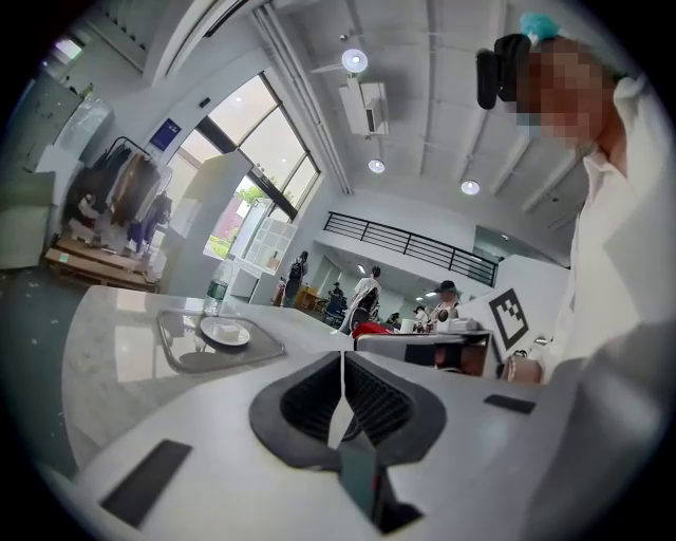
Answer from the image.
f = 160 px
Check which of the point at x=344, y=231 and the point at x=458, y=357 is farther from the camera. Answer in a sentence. The point at x=344, y=231 is further away.
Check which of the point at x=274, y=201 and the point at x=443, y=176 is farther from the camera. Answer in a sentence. The point at x=443, y=176 is further away.
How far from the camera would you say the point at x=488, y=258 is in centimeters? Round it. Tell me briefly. About 443 centimetres.
